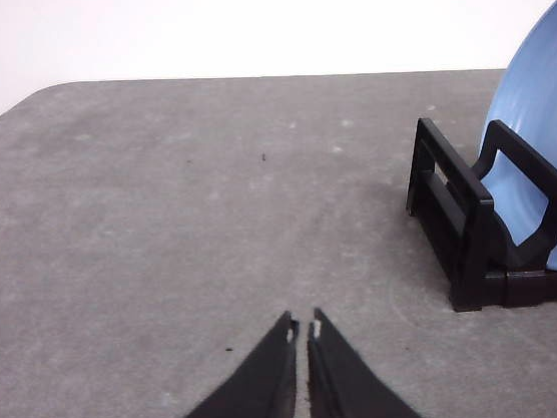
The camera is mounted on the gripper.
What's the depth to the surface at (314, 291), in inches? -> 11.8
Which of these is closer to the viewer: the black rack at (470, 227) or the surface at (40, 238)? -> black rack at (470, 227)
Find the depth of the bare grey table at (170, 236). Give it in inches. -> 14.3
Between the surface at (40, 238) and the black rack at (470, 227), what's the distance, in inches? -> 12.6
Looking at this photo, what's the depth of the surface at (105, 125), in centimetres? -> 57.2
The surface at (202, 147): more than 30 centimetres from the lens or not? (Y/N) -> Y
